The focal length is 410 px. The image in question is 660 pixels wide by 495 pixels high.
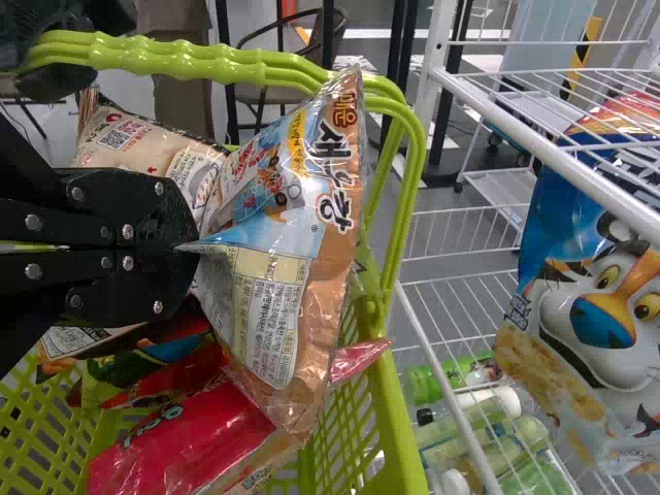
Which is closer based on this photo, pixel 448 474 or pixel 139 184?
pixel 139 184

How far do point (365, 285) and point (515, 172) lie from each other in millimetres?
2039

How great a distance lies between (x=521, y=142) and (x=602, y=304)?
178 mm

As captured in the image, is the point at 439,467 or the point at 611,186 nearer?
the point at 611,186

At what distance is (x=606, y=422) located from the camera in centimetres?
34.0

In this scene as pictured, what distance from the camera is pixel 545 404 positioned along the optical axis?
0.399m

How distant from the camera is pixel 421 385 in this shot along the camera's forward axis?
679 mm

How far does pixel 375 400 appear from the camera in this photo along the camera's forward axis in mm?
280

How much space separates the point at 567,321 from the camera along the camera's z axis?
370mm

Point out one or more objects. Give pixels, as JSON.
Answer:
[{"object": "brown-and-blue snack bag", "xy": [294, 228]}]

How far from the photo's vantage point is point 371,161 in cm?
230.7

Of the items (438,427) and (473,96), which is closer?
(473,96)

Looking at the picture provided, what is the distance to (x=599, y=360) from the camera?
1.127ft

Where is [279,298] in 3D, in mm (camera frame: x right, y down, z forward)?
(-23, 23, 172)

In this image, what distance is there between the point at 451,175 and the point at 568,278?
1.850 metres

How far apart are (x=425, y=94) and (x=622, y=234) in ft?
0.713

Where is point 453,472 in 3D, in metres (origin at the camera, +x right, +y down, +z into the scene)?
(0.171, 0.329, 0.580)

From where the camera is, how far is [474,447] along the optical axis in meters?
0.373
